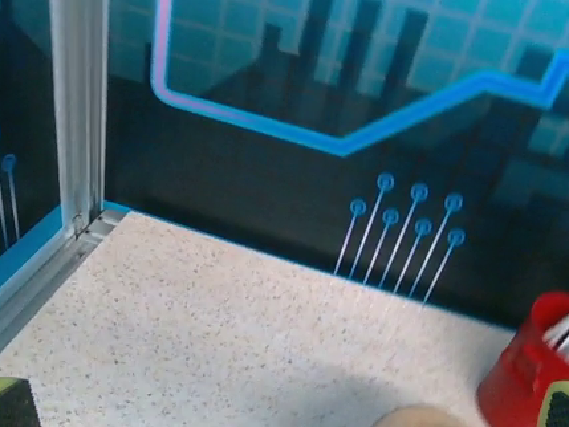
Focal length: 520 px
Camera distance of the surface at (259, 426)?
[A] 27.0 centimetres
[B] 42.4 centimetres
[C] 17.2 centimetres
B
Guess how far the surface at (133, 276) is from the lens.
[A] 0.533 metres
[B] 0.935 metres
A
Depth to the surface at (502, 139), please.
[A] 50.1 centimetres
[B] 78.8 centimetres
A
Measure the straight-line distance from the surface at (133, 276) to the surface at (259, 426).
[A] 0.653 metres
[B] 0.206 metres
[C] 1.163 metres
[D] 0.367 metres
B
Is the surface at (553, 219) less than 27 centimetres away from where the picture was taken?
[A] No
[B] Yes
A
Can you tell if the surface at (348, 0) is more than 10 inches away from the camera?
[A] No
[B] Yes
B
